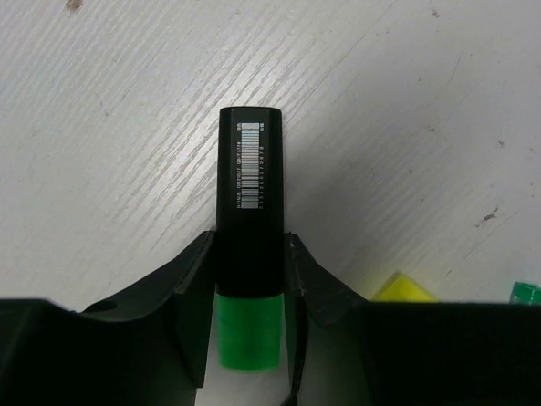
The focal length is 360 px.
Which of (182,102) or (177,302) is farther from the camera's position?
(182,102)

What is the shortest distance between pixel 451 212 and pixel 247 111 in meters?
0.092

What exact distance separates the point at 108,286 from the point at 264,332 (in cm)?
7.1

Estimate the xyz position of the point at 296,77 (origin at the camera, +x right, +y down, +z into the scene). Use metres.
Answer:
(0.010, -0.050, 0.141)

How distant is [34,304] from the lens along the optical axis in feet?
0.111

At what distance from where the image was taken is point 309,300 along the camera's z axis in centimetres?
7.9

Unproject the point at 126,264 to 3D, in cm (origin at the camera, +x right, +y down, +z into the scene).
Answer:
(-6.2, 2.6, 15.3)

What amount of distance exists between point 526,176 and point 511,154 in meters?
0.011

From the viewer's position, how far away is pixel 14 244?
153 mm

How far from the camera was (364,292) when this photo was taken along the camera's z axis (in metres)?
0.154

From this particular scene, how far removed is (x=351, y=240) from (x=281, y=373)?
6.8 centimetres

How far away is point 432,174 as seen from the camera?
0.478 ft

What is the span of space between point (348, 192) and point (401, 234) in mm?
28

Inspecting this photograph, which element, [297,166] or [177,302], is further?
[297,166]

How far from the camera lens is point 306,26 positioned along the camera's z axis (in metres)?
0.138

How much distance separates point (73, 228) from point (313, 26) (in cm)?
12.9

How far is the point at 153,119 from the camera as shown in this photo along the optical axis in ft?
0.472

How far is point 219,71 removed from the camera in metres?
0.141

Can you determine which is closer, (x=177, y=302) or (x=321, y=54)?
(x=177, y=302)

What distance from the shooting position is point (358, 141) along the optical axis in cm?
14.4

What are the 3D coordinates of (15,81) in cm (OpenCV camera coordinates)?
(-10.5, -5.0, 14.3)
